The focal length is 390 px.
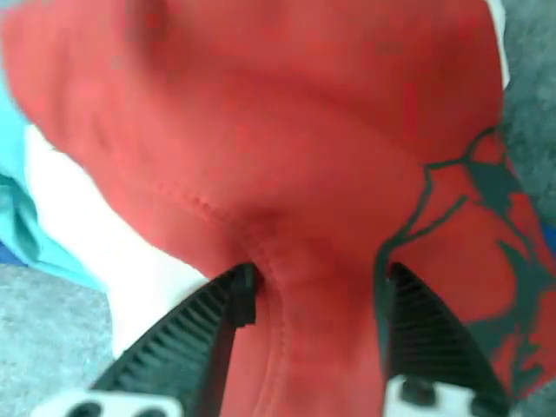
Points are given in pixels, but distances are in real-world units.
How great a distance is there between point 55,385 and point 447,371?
26.8cm

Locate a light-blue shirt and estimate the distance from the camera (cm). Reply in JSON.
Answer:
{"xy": [17, 218], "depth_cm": 19.6}

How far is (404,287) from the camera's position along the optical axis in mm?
113

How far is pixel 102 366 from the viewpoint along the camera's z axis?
0.830ft

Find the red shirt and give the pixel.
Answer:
[304, 130]

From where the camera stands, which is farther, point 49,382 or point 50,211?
point 49,382

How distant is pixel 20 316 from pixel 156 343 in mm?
218

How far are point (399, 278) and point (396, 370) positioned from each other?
0.125ft

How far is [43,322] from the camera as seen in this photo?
10.02 inches

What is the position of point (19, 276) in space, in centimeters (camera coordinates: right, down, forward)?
(-16.5, 4.4, 25.2)

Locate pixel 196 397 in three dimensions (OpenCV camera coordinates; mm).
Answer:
(-16, 38, 80)

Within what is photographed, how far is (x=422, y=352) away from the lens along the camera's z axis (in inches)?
3.47

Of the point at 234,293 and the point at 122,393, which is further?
the point at 234,293

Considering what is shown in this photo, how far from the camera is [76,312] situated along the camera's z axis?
0.819 ft

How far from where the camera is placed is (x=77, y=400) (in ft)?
0.239

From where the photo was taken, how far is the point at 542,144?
7.64 inches

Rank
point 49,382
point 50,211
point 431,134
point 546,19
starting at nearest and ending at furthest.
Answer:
point 431,134 → point 50,211 → point 546,19 → point 49,382

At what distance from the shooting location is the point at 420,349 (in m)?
0.089
